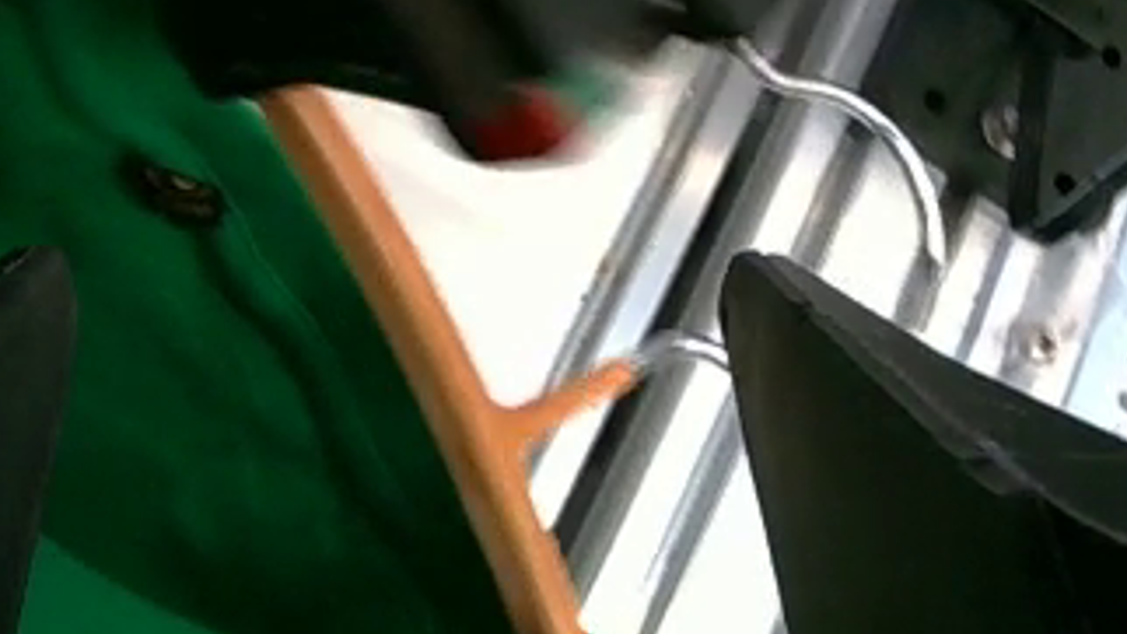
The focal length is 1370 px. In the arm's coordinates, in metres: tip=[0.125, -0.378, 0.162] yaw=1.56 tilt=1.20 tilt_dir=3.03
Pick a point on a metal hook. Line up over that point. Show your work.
Metal hook: at (764, 71)
Going straight down, the gripper lands at: (407, 295)
Error right in the picture ≈ 0.124 m
Error up in the picture ≈ 0.089 m
Picture right, in the arm's axes = (cos(yaw), sin(yaw)) = (cos(1.56), sin(1.56)) = (0.011, 1.000)
Picture up, in the arm's axes = (-sin(yaw), cos(yaw)) = (-1.000, 0.011)
Move = error right · picture right + error up · picture up = 0.124 · (0.011, 1.000) + 0.089 · (-1.000, 0.011) = (-0.088, 0.125) m
Goal = tip + move = (0.125, -0.378) + (-0.088, 0.125) = (0.037, -0.253) m
Distance to move = √((-0.088)² + 0.125²) = 0.153 m
Lined up already (within 0.02 m)? 0.153 ≥ 0.02, so no
